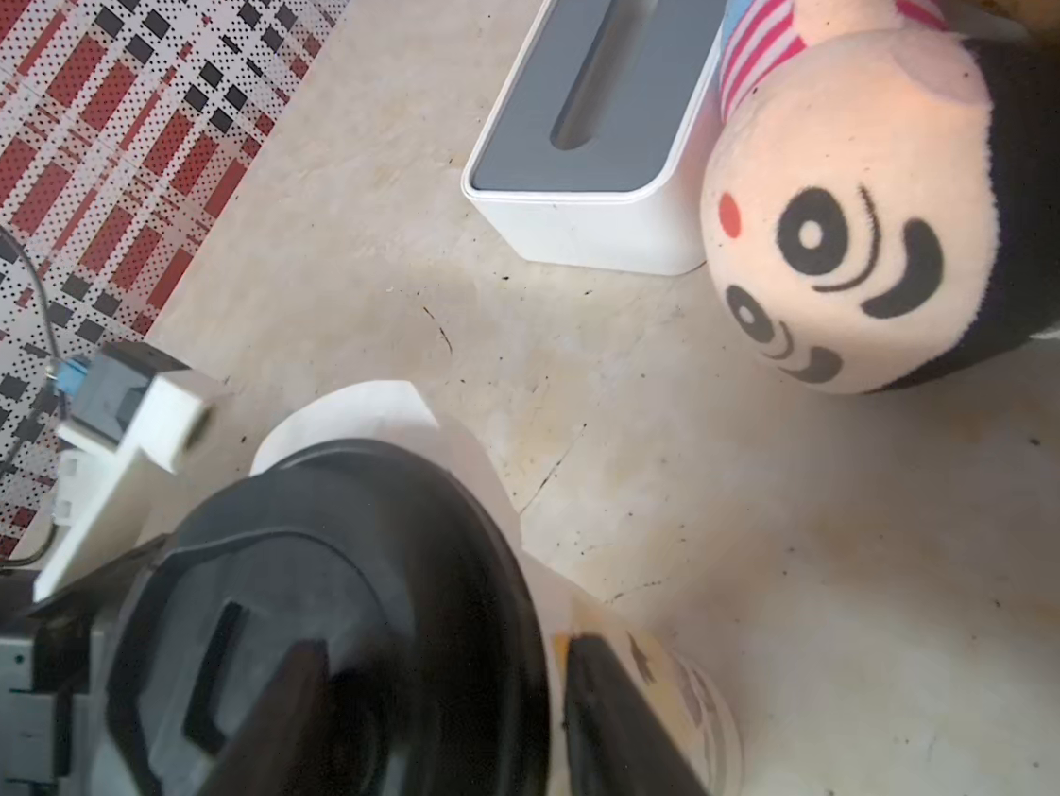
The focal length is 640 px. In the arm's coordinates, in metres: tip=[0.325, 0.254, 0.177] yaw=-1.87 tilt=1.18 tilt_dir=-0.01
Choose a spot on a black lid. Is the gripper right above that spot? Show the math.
Black lid: pixel (350, 552)
Spot straight below the gripper: (445, 695)
Error right in the image ≈ -0.010 m
Error up in the image ≈ 0.018 m
Image right, in the arm's axes = (cos(yaw), sin(yaw)) = (cos(-1.87), sin(-1.87)) = (-0.295, -0.956)
Image up, in the arm's axes = (-sin(yaw), cos(yaw)) = (0.956, -0.295)
Move = error right × image right + error up × image up = -0.010 × (-0.295, -0.956) + 0.018 × (0.956, -0.295) = (0.020, 0.004) m
Goal = tip + move = (0.325, 0.254) + (0.020, 0.004) = (0.345, 0.258) m
Distance to move = √(0.020² + 0.004²) = 0.02040 m
Lined up (within 0.02 m)? 0.02040 ≥ 0.02, so no
